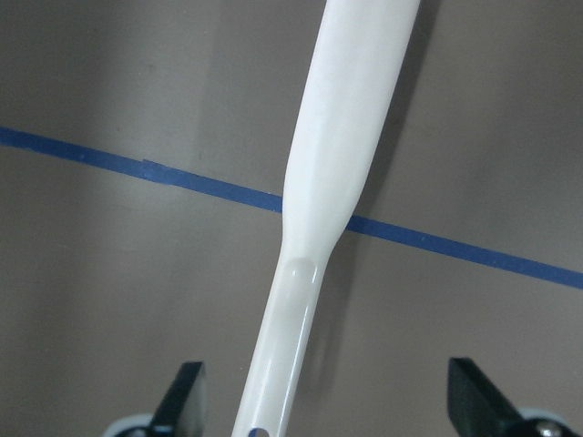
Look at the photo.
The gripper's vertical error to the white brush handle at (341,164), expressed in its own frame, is 3 inches up.
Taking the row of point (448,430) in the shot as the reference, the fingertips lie above it.
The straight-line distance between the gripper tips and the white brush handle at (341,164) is 4 inches.
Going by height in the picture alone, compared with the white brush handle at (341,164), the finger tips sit lower.
